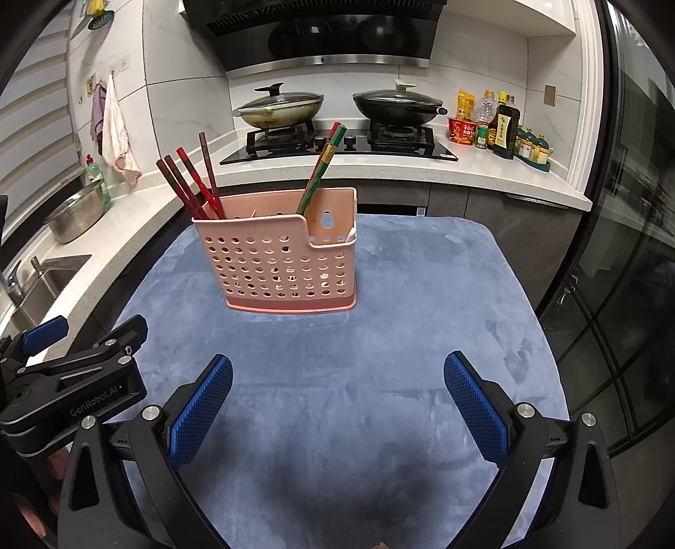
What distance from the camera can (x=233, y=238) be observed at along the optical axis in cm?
26.9

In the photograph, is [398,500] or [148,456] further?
[398,500]

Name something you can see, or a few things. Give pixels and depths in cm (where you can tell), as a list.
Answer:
- stove (337, 143): 21.5 cm
- glass door (611, 295)
- pink perforated utensil holder (278, 263): 28.9 cm
- blue cloth (359, 380): 27.3 cm

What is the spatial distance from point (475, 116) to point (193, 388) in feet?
4.307

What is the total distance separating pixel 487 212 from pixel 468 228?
287mm

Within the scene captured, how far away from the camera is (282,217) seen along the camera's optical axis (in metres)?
0.245

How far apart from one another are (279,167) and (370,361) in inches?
22.46

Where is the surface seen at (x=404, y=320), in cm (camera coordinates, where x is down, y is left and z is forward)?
(4.7, -8.4, 32.9)

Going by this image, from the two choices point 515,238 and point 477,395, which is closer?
point 477,395

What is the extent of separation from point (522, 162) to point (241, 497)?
4.107 ft

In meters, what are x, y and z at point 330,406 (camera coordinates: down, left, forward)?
(0.127, 0.009, 0.252)

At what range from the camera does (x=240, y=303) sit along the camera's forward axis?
347mm

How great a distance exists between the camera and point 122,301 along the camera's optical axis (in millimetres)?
416

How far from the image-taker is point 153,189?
652 mm

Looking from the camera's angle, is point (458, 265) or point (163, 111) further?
point (163, 111)

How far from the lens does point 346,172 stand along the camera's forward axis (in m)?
0.640

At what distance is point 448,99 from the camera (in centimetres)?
89.9

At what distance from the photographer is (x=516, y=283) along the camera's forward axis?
0.368 m
